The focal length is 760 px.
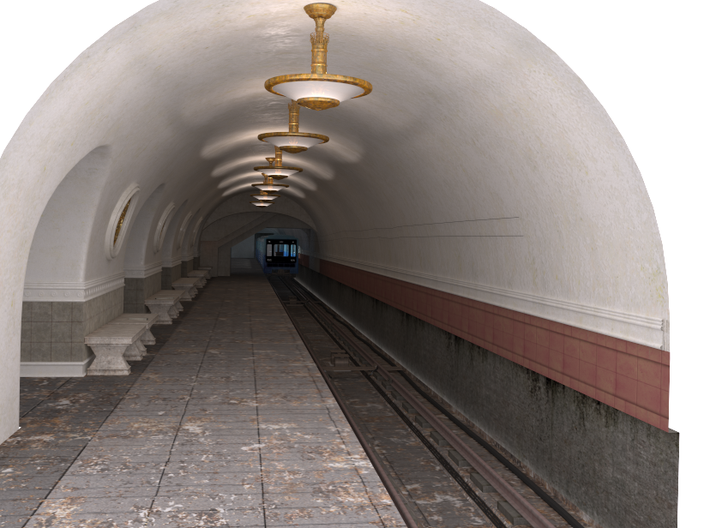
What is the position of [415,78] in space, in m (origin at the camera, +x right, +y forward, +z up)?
(0.74, 8.79, 2.16)

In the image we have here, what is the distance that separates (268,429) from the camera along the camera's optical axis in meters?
7.36

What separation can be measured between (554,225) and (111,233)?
626cm

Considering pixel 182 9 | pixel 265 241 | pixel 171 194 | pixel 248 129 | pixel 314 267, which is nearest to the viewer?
pixel 182 9

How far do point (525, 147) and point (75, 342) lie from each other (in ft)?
20.2

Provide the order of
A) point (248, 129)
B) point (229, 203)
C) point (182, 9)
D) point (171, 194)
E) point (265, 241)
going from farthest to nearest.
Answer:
point (265, 241) > point (229, 203) > point (171, 194) > point (248, 129) > point (182, 9)

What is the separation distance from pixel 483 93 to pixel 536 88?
1.08 meters

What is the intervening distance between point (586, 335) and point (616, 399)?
84 cm

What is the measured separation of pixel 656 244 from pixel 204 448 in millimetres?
4247

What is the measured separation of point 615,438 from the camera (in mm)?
7498

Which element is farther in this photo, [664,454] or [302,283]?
[302,283]

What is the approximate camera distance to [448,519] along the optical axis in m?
8.26

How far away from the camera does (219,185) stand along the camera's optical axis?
2436 cm

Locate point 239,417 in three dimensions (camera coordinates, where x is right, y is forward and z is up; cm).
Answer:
(-115, 782, -157)

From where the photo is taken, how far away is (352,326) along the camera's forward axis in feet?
81.6

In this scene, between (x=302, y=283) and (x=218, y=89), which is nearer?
(x=218, y=89)

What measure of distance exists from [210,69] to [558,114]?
3983 millimetres

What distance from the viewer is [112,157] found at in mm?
9074

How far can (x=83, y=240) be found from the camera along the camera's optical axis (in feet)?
32.2

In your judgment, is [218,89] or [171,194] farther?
[171,194]

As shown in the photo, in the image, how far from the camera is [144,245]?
1579 centimetres

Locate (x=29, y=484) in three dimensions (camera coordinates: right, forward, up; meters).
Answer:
(-2.36, 5.61, -1.62)

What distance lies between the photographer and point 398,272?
685 inches
